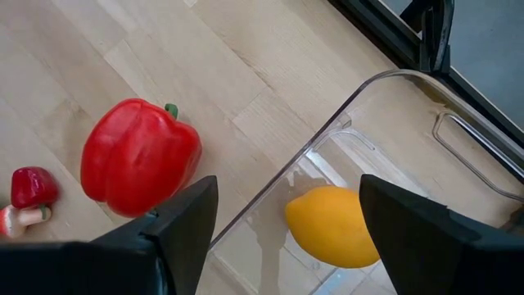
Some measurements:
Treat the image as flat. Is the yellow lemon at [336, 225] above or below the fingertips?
below
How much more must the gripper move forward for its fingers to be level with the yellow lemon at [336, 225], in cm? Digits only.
5.5
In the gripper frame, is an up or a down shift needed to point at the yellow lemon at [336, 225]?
down
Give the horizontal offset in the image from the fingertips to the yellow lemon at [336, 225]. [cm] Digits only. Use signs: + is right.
+4.0
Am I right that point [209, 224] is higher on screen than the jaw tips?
no
